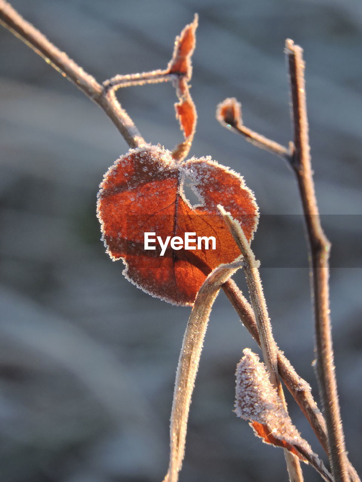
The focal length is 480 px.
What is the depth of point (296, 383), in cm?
12.0
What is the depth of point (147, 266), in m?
0.137
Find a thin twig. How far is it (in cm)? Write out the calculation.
Pixel: (237, 126)
Edge pixels: (218, 105), (289, 160)
Span in the image = sqrt((289 - 218)^2 + (160 - 105)^2) = 90 px
True span: about 1.8 cm
Depth = focal length * true span / span in the image = 480 * 1.8 / 90 = 9.6 cm
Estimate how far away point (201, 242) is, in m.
0.133
